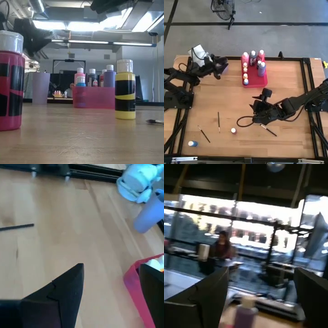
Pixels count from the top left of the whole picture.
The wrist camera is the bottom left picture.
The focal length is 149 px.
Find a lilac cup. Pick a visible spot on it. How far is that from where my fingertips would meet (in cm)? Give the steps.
Where the fingertips would meet: at (114, 270), depth ~ 10.9 cm
Lilac cup: at (152, 207), depth ~ 42.3 cm
Forward = object depth - fingertip depth = 42.3 - 10.9 = 31.4 cm
Right of the fingertips ~ 14.2 cm
Down from the fingertips ~ -12.5 cm
Total distance = sqrt(forward**2 + right**2 + down**2) = sqrt(31.4**2 + 14.2**2 + (-12.5)**2) = 36.7 cm
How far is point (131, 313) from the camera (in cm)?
33.6
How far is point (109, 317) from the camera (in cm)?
31.3
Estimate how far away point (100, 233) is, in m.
0.432
